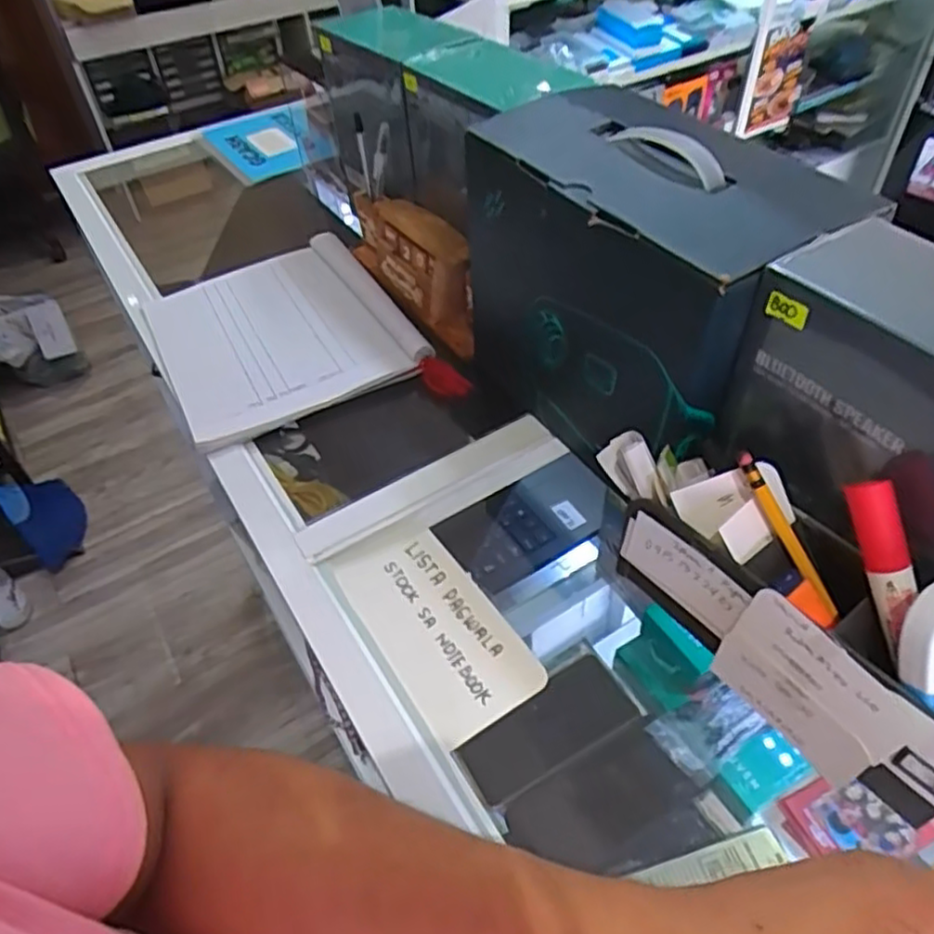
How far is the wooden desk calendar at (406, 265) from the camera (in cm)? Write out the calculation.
Opposite edges: (352, 196), (472, 329)
Physical span ≈ 17.5 cm
Span in the image = sqrt((472 - 352)^2 + (329 - 196)^2) = 179 px
Focal length ≈ 690 px
Depth = focal length * physical span / span in the image = 690 * 17.5 / 179 = 67.5 cm
